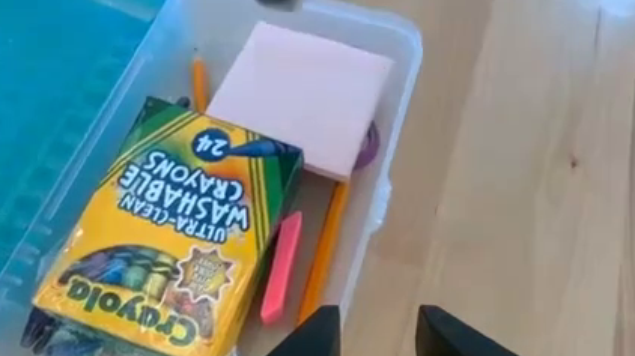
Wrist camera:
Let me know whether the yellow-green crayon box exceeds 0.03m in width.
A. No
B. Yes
B.
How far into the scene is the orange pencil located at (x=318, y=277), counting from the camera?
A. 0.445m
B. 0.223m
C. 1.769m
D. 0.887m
B.
